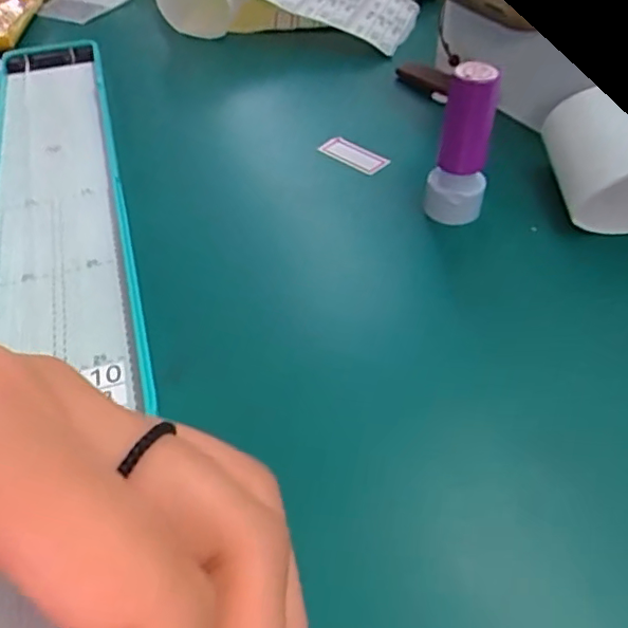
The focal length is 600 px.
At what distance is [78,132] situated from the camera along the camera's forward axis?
30.5cm

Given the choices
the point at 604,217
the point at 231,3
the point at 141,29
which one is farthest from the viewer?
the point at 141,29

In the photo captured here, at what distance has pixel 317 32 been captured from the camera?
41.4 cm

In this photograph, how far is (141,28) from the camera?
0.450 metres

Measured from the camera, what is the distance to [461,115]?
230mm

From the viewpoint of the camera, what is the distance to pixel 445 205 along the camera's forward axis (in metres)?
0.247

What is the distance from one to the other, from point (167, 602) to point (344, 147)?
0.248 m

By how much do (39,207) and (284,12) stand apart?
227 mm

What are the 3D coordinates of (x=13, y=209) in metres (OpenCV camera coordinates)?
(-0.132, -0.046, 0.262)

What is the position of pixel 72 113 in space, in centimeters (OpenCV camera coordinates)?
(-13.2, -11.0, 32.7)

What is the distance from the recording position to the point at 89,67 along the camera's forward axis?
1.181ft

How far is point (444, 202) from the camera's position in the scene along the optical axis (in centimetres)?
24.8

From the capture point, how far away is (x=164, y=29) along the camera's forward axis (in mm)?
429

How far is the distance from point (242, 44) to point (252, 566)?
1.364 feet

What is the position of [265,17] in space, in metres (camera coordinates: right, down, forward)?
(-0.033, -0.202, 0.408)

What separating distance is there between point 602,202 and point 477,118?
58mm

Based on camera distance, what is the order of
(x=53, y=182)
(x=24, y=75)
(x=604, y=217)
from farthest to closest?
(x=24, y=75), (x=53, y=182), (x=604, y=217)

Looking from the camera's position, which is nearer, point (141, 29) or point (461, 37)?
point (461, 37)

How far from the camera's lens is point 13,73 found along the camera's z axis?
359 mm

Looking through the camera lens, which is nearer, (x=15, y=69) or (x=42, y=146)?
(x=42, y=146)

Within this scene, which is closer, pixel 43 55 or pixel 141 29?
pixel 43 55

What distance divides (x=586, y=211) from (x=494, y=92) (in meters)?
0.060
